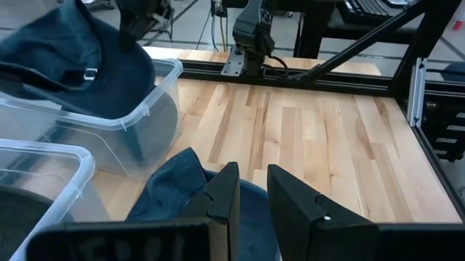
gripper-frame offset to the hat at [62, 54] = Left 28 centimeters; up 5 centimeters; forward 28 centimeters.
